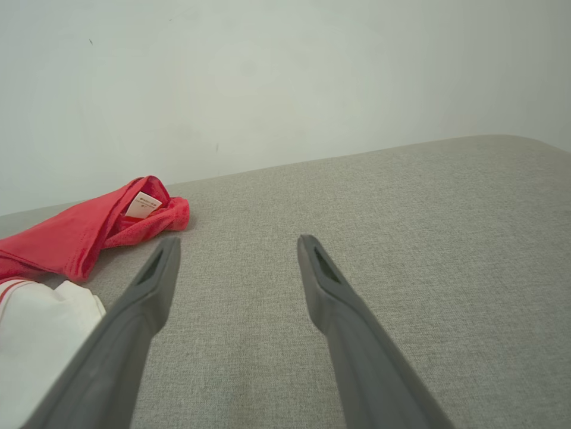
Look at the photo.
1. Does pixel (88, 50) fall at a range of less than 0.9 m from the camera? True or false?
true
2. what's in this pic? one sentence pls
Two dark gripper fingers reach over a grey surface with a crumpled red cloth and a white cloth at the left, in front of a pale wall.
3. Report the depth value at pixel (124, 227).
0.275 m
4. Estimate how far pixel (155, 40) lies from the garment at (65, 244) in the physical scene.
0.452 m
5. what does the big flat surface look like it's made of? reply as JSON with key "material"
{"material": "woven fabric"}
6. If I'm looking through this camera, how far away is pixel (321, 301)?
0.084 m
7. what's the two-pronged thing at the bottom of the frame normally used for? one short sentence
It's used to grasp and pick up objects.
